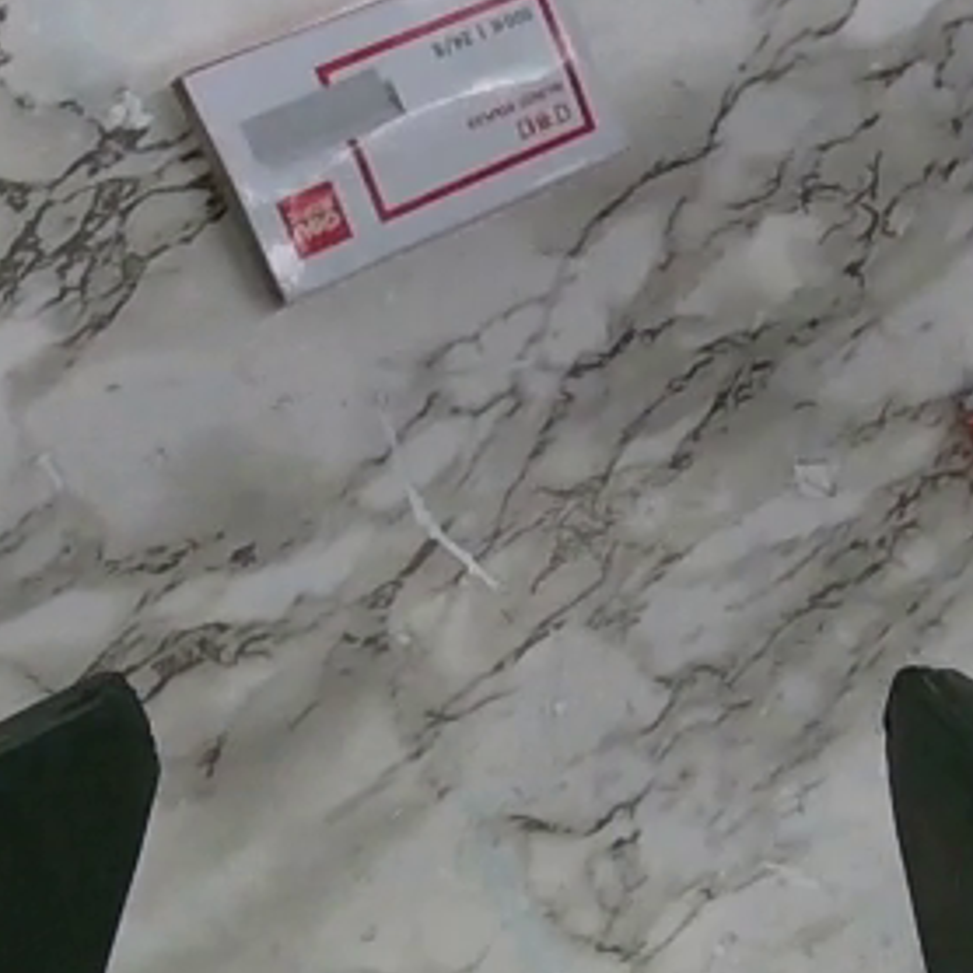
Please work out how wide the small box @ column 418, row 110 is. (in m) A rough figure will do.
about 0.04 meters

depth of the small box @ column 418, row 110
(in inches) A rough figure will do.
about 9 inches

